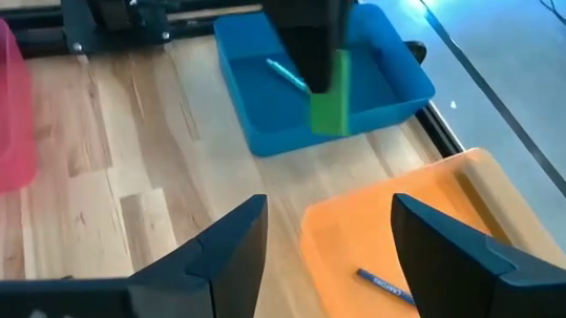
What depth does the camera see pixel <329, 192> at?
0.418 m

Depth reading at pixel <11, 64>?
0.365 m

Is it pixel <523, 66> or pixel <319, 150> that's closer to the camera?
pixel <319, 150>

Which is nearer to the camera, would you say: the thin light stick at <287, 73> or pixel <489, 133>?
the thin light stick at <287, 73>

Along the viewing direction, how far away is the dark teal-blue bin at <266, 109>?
0.461 m

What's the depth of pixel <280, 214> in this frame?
0.395 m

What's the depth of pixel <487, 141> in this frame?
1.681 m

